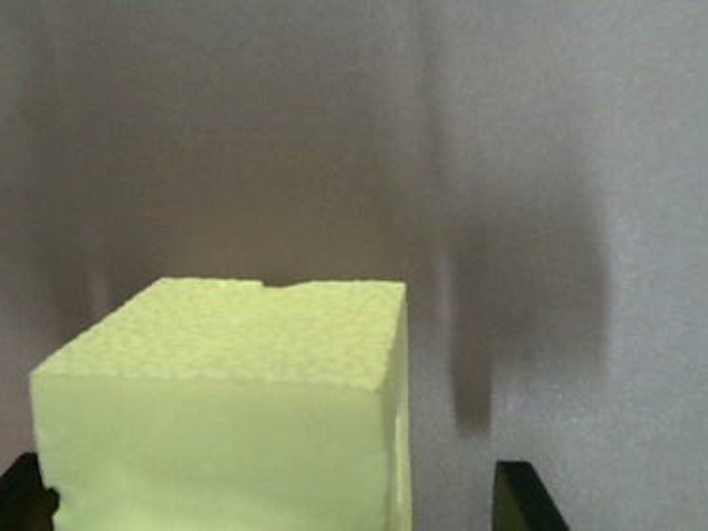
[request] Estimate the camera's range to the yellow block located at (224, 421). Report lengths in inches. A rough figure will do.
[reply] Close to 5 inches.
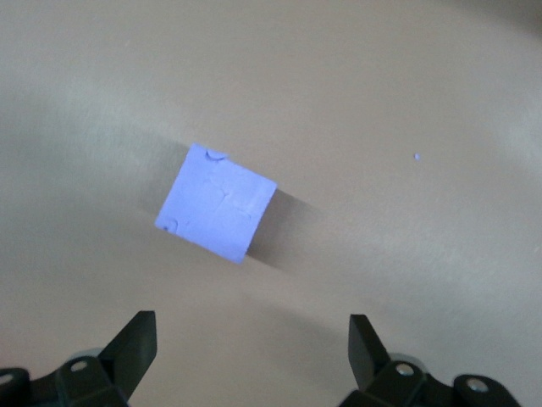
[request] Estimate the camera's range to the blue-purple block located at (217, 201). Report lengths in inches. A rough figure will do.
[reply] Close to 8 inches.
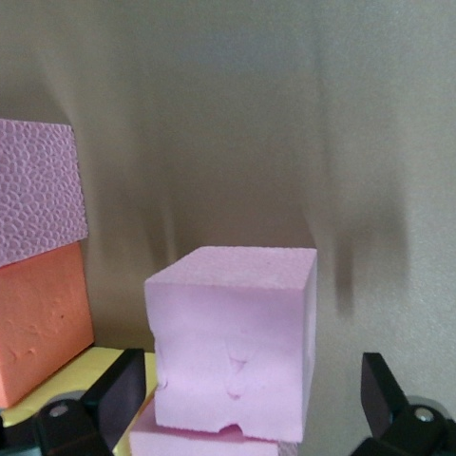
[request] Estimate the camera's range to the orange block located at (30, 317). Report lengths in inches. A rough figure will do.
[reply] Close to 7 inches.
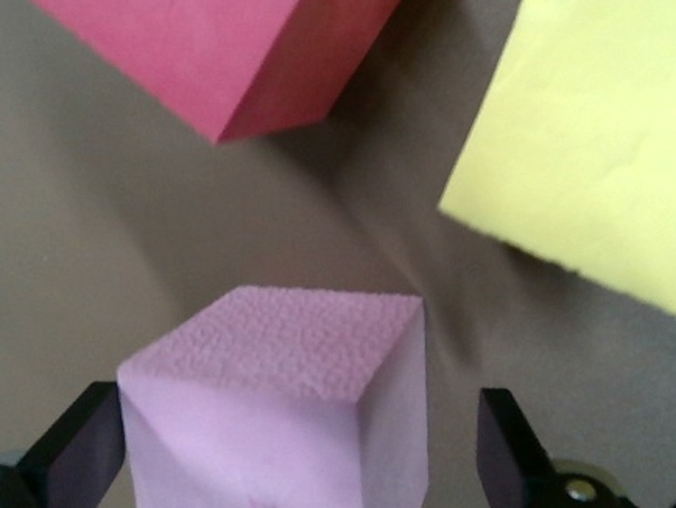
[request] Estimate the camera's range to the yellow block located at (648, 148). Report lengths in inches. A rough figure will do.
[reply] Close to 4 inches.
